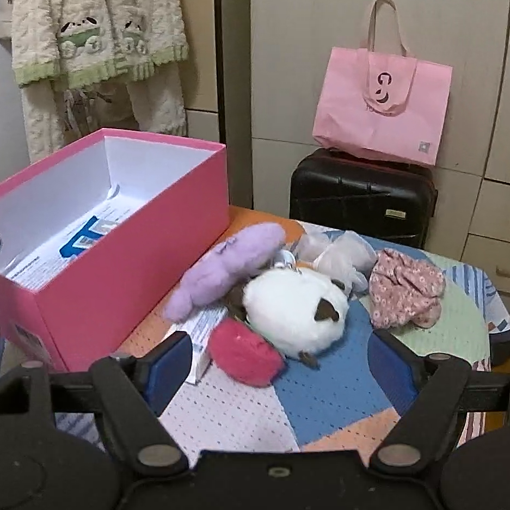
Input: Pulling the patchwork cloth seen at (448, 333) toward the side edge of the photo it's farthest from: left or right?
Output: left
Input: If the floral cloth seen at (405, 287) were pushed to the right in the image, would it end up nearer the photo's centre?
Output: no
